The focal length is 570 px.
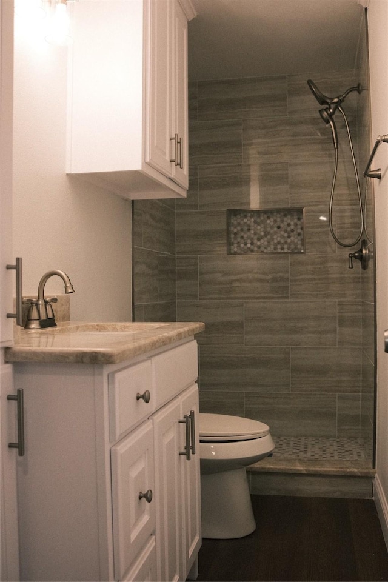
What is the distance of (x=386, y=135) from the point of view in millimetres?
1938

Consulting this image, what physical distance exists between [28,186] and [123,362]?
83cm

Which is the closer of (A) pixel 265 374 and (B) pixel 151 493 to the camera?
(B) pixel 151 493

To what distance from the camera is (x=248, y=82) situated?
12.2ft

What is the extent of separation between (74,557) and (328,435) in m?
2.65

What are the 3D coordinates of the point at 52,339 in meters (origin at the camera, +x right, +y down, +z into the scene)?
(-0.36, 0.12, 1.43)

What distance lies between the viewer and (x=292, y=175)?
366 centimetres

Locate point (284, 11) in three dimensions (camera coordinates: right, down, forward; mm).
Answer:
(457, -1409, 2854)

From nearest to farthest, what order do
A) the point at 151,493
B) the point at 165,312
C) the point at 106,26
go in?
1. the point at 151,493
2. the point at 106,26
3. the point at 165,312

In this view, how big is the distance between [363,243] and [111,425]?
2.45 meters

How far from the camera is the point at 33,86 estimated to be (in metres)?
1.87

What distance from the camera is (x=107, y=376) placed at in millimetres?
1204

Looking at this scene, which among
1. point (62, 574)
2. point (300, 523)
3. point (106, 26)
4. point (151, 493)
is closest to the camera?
point (62, 574)

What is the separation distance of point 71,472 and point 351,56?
3.09 meters

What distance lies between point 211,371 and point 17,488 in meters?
2.58

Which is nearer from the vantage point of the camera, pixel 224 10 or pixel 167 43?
pixel 167 43

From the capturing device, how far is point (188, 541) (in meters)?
1.85

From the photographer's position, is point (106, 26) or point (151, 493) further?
point (106, 26)

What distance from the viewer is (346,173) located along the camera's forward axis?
358 cm

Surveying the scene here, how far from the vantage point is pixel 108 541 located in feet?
3.87

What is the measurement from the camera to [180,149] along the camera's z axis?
248 cm

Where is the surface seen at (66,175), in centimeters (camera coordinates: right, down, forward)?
(-47, -43, 210)

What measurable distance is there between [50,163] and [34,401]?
102cm
